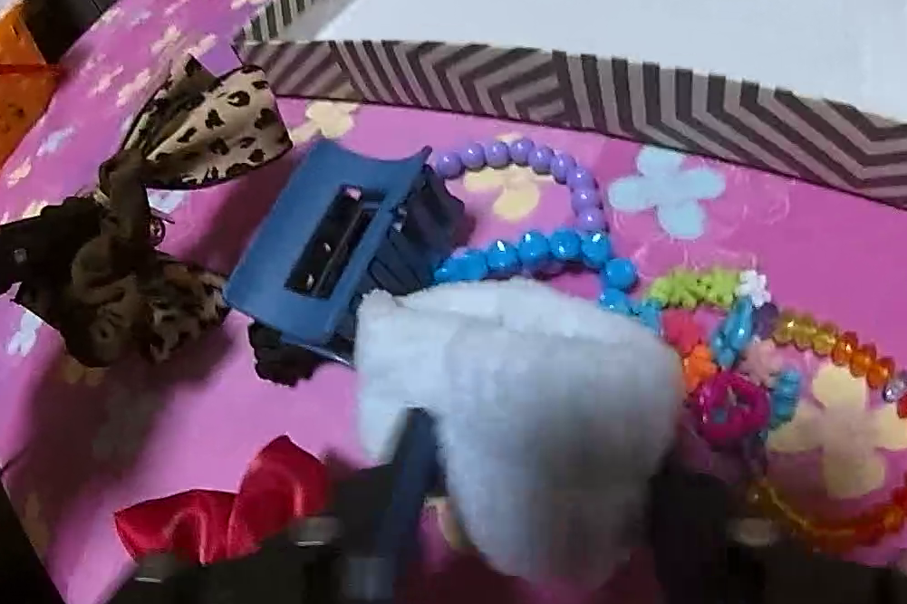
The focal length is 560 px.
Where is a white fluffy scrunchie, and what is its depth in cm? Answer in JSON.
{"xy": [554, 400], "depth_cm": 9.6}
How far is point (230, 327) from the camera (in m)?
0.187
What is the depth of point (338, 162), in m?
0.168
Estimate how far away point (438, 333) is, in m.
0.110
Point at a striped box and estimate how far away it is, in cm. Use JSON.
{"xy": [831, 143], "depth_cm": 14.8}
